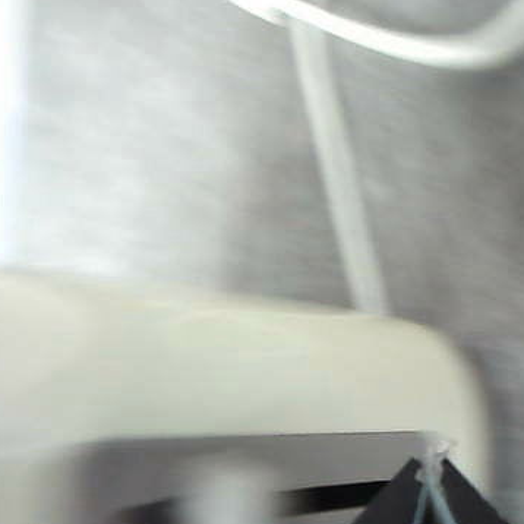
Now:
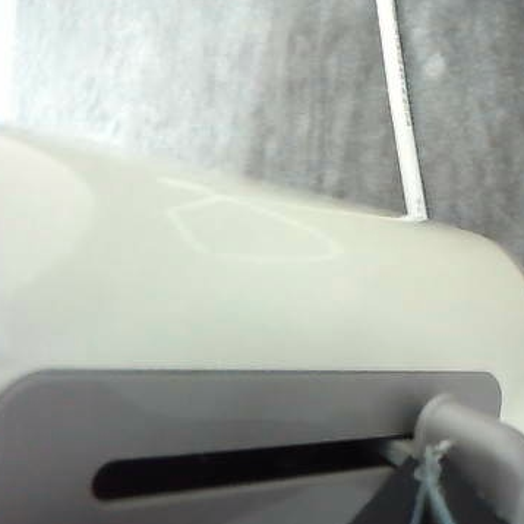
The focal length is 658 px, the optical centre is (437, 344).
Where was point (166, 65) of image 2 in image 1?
[150, 195]
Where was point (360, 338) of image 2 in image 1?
[315, 402]
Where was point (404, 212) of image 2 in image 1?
[358, 308]
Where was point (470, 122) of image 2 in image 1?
[406, 234]
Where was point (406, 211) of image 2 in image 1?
[359, 307]
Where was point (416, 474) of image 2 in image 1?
on the gripper
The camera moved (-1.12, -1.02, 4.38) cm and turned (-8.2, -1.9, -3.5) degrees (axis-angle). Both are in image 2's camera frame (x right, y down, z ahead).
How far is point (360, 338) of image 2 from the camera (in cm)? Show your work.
In image 1: (315, 402)
Lens distortion: small
Without the rotation = (315, 402) rotated by (8.2, 1.9, 3.5) degrees = (337, 301)
Disparity in y = 301 - 338 = -37 px
Pixels from centre = 301 - 344 = -43 px
Depth = (focal length * move down - pixels from centre * move ahead) / disparity = (658 * (-1.02) - (-43) * 4.38) / (-37) = (-671.16 - (-188.34)) / (-37) = -482.82 / (-37) = 13.0 cm
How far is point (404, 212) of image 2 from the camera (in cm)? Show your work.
In image 1: (358, 308)
Lens distortion: small
Without the rotation = (358, 308) rotated by (8.2, 1.9, 3.5) degrees = (384, 208)
Disparity in x = 384 - 404 = -20 px
Pixels from centre = 384 - 437 = -53 px
Depth = (focal length * move right - pixels from centre * move ahead) / disparity = (658 * (-1.12) - (-53) * 4.38) / (-20) = (-736.96 - (-232.14)) / (-20) = -504.82 / (-20) = 25.2 cm
